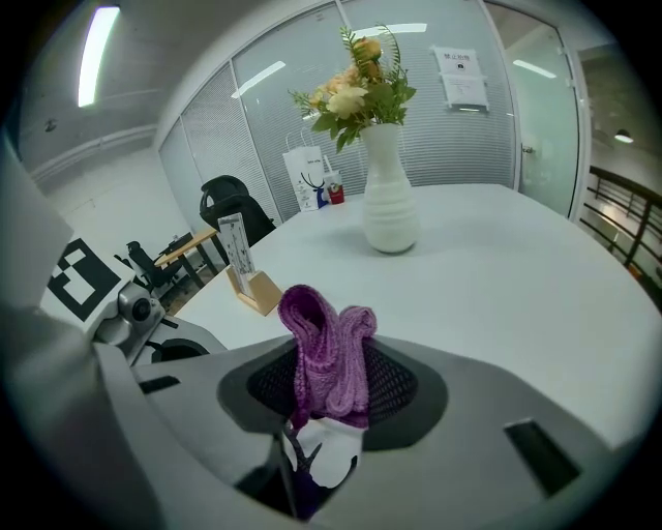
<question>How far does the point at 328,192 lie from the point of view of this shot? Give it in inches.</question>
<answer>That's 27.3 in.</answer>
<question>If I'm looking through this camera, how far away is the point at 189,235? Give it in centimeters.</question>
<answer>The camera is 138.4 cm from the point at 189,235.</answer>
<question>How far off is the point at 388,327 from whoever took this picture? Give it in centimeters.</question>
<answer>The camera is 15.7 cm from the point at 388,327.</answer>
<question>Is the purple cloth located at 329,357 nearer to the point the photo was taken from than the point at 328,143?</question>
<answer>Yes.</answer>
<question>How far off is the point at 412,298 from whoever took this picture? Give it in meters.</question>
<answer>About 0.179 m from the camera.</answer>
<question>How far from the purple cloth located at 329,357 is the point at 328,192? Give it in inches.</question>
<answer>I'd say 28.4 in.</answer>
